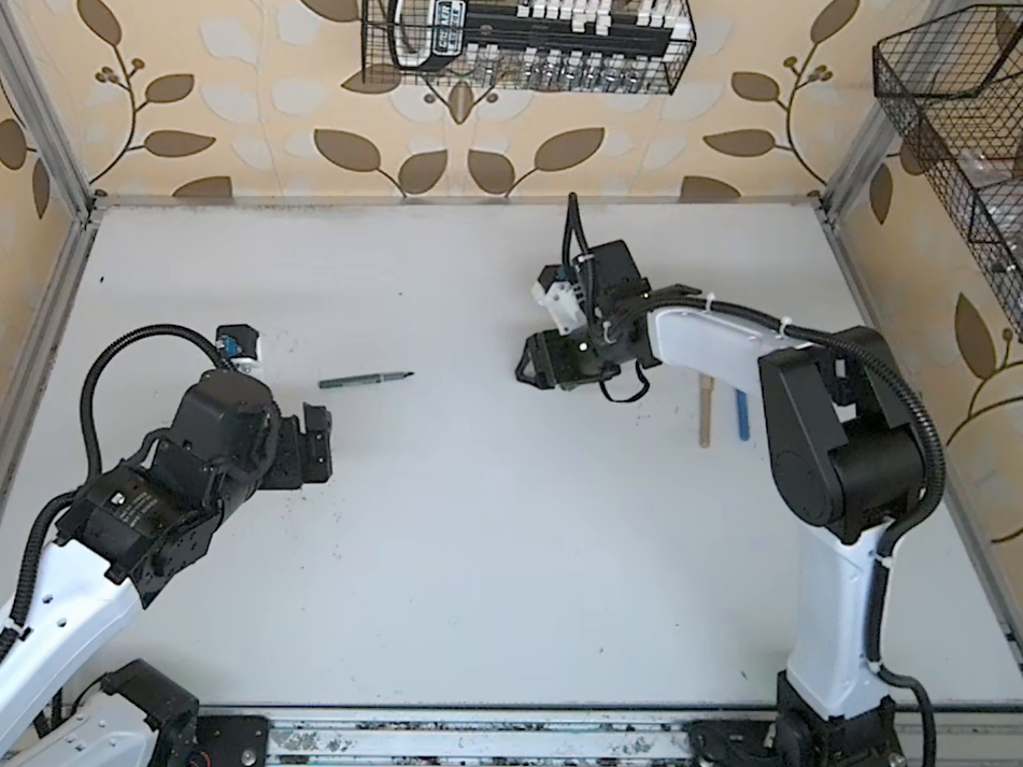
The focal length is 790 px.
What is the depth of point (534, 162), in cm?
120.8
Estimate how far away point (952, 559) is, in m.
0.88
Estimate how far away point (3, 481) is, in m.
0.96
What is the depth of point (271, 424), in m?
0.68
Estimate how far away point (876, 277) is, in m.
1.18
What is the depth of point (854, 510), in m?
0.55
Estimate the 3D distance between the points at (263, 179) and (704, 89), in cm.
65.8
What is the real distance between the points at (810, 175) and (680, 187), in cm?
19.6
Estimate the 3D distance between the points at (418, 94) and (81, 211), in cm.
57.0
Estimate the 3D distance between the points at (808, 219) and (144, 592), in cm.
108.9
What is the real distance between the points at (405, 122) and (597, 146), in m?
0.29
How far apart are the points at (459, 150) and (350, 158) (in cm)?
16.7
